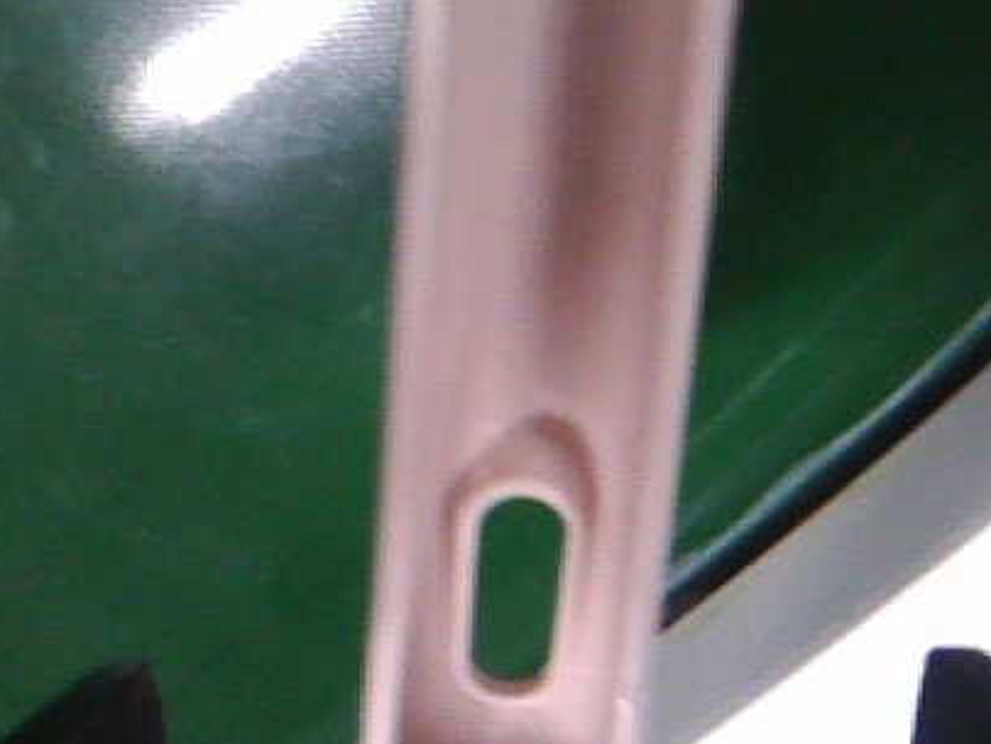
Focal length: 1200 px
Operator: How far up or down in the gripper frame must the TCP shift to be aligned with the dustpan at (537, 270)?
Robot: 4.2 cm up
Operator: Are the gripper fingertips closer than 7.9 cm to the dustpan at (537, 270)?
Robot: yes
